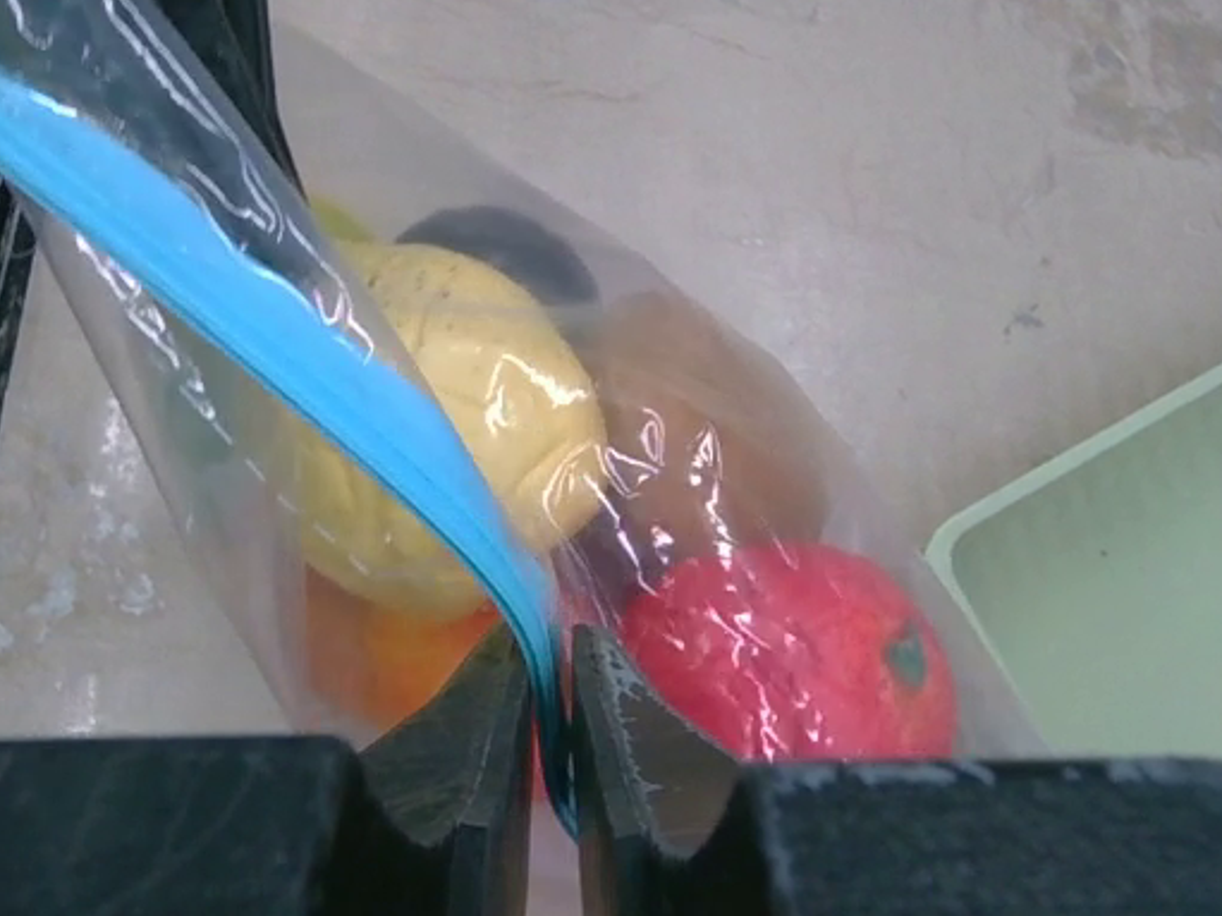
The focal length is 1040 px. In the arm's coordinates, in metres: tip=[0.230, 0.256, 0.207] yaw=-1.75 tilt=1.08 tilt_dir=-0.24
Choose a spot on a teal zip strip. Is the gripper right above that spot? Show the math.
Teal zip strip: pixel (60, 161)
Spot straight below the gripper: (480, 697)
Offset right in the image ≈ -0.058 m
Offset up in the image ≈ 0.043 m
Image right, in the arm's axes = (cos(yaw), sin(yaw)) = (cos(-1.75), sin(-1.75)) = (-0.178, -0.984)
Image up, in the arm's axes = (-sin(yaw), cos(yaw)) = (0.984, -0.178)
Move = offset right × image right + offset up × image up = -0.058 × (-0.178, -0.984) + 0.043 × (0.984, -0.178) = (0.053, 0.049) m
New position = tip + move = (0.230, 0.256) + (0.053, 0.049) = (0.283, 0.305) m
Length of the move = √(0.053² + 0.049²) = 0.072 m
Lined up (within 0.02 m)? 0.072 ≥ 0.02, so no
